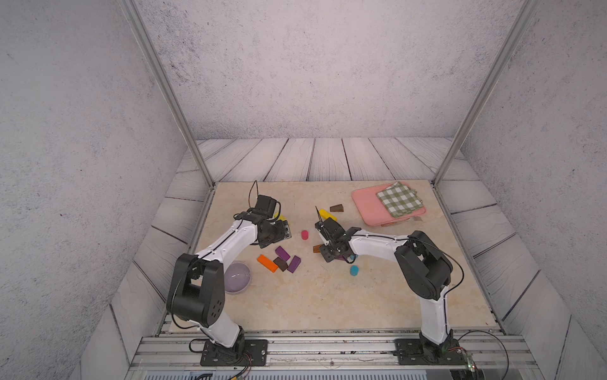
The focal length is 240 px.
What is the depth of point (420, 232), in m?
0.561
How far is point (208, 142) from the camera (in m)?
1.092
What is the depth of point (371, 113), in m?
0.992
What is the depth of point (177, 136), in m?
0.990
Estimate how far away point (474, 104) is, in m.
0.940
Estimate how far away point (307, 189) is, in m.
1.225
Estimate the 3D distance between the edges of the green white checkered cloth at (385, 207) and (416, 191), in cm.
18.1
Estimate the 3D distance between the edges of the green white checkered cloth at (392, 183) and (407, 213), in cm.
17.7
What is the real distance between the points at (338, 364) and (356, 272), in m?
0.302
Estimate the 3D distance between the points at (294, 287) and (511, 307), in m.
0.751
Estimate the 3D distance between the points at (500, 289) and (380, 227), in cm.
47.0
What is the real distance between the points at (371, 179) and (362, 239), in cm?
66.5
